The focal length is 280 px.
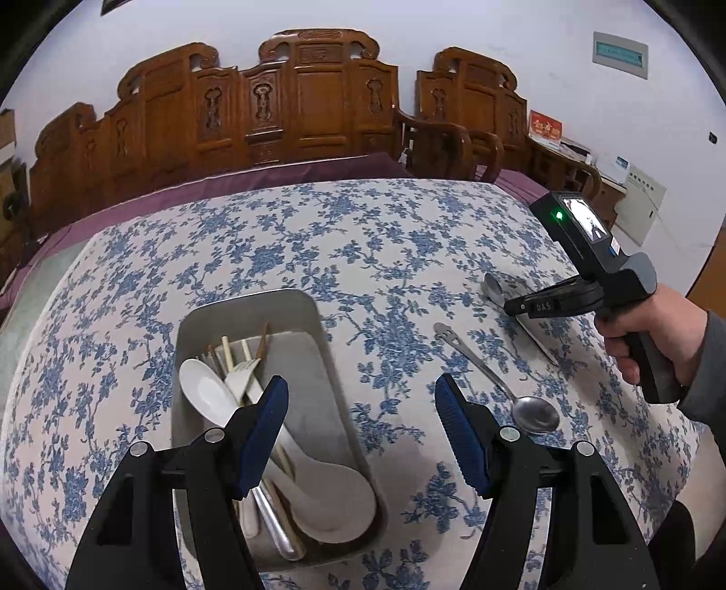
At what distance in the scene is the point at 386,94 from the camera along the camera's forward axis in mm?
973

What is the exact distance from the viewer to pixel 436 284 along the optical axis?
0.34 metres

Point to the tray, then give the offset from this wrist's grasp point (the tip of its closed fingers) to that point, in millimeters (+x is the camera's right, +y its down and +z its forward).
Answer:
(313, 363), offset (-44, 14, 116)

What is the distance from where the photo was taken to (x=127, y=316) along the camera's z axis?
26.5 cm

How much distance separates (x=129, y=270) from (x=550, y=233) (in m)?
0.56

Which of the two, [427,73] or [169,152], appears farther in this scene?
[427,73]

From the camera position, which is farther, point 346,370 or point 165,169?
point 165,169

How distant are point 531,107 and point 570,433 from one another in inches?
69.32

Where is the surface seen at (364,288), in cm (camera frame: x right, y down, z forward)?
(0.2, -2.4, 32.3)

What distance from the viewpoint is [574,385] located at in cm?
23.4

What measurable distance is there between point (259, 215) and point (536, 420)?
493 mm

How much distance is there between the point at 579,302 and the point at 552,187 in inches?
55.00

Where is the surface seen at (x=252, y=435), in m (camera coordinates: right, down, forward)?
(-0.036, 0.041, 0.079)

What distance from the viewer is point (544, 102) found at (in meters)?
1.06

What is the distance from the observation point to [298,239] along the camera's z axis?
39.1 cm

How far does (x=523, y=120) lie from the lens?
1.12m

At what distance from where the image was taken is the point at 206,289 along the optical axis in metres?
0.31

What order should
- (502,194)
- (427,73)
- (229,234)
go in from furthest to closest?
(427,73) > (502,194) > (229,234)
